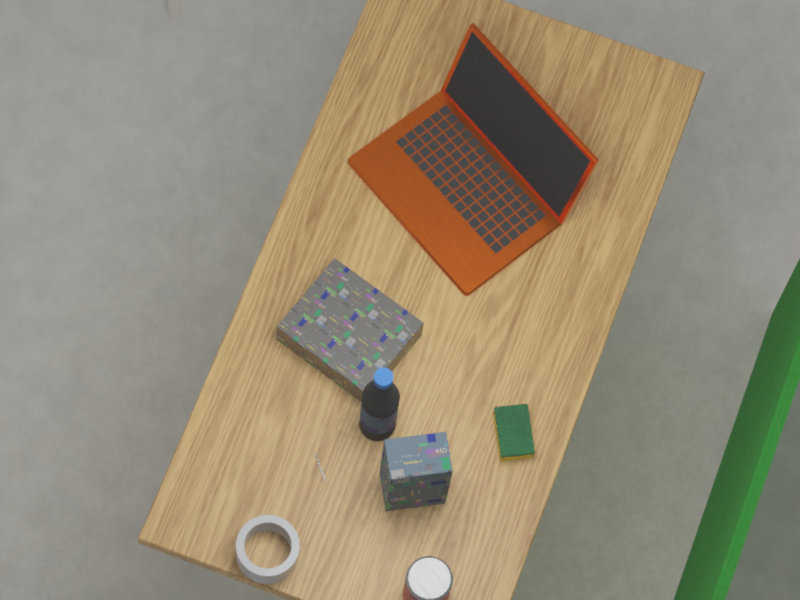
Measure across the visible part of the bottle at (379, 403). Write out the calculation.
Actual span ≈ 5.9 cm
Edges: (361, 402), (398, 406)
Span in the image = √((398 − 361)² + (406 − 402)²) = 37 px
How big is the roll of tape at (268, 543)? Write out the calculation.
Actual span ≈ 10.8 cm
Edges: (268, 515), (268, 583)
Span in the image = 583 − 515 = 68 px
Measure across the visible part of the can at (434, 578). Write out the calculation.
Actual span ≈ 7.3 cm
Edges: (405, 578), (452, 578)
Span in the image = 452 − 405 = 47 px
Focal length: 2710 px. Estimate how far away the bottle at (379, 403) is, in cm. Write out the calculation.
Depth = focal length × actual span ÷ span in the image = 2710 × 5.9 ÷ 37 = 432.1 cm
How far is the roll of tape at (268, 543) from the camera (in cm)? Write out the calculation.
Depth = focal length × actual span ÷ span in the image = 2710 × 10.8 ÷ 68 = 430.4 cm
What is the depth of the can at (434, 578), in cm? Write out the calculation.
Depth = focal length × actual span ÷ span in the image = 2710 × 7.3 ÷ 47 = 420.9 cm
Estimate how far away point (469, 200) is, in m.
4.573
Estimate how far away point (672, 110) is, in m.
4.667
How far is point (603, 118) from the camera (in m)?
4.655
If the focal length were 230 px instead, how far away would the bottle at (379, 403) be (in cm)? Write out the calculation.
Depth = focal length × actual span ÷ span in the image = 230 × 5.9 ÷ 37 = 36.7 cm
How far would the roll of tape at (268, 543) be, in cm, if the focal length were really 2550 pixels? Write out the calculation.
Depth = focal length × actual span ÷ span in the image = 2550 × 10.8 ÷ 68 = 405.0 cm
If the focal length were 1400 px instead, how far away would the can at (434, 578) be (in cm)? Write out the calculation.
Depth = focal length × actual span ÷ span in the image = 1400 × 7.3 ÷ 47 = 217.4 cm
